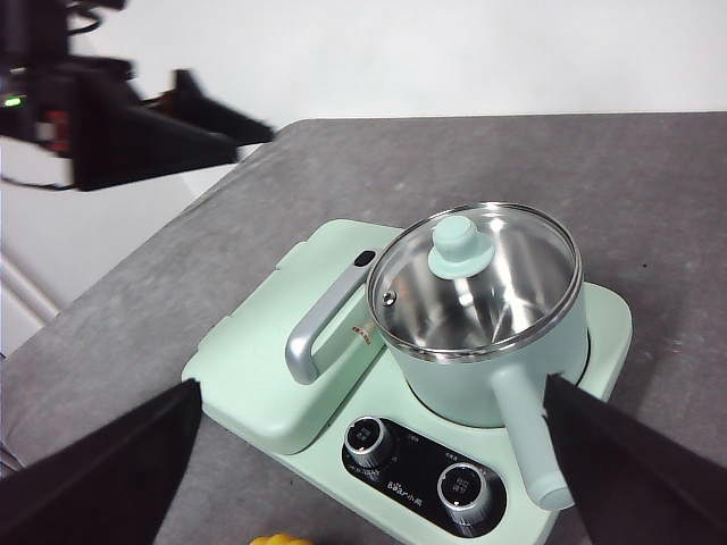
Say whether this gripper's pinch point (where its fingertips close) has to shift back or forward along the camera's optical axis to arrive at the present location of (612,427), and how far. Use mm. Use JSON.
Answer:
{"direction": "back", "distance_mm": 29}

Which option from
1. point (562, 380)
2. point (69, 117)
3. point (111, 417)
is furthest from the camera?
point (111, 417)

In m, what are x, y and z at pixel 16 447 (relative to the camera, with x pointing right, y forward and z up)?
(-0.445, 0.639, -0.221)

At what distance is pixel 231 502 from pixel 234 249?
429 millimetres

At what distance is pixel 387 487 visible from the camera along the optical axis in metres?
0.372

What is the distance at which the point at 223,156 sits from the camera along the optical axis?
1.035ft

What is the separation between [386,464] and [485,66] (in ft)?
2.101

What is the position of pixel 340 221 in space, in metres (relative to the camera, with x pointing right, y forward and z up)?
(-0.038, 0.599, 0.058)

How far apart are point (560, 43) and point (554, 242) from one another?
465mm

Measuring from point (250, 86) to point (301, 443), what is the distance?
936 millimetres

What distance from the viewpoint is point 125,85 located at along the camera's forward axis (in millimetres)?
296

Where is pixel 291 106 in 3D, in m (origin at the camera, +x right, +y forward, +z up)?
(-0.176, 1.113, 0.358)

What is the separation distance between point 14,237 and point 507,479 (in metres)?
1.431

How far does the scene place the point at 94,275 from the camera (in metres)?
1.509

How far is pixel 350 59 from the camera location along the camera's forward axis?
0.935 metres

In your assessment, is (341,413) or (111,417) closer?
(341,413)

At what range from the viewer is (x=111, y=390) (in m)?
0.658

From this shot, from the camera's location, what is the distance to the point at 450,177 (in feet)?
2.459

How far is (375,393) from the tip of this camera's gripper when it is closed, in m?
0.327

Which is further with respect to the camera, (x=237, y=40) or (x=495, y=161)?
(x=237, y=40)

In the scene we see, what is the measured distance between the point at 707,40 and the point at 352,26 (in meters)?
0.533

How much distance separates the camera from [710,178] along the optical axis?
1.854 ft

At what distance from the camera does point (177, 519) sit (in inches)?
19.02

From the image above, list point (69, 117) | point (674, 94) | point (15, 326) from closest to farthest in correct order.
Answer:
point (69, 117)
point (674, 94)
point (15, 326)

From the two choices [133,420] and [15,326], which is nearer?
[133,420]

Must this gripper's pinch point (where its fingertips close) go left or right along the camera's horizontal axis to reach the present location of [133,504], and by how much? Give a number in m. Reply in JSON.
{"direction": "left", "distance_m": 0.045}

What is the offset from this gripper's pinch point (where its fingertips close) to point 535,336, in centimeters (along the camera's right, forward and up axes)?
(10.2, 20.2, -1.2)
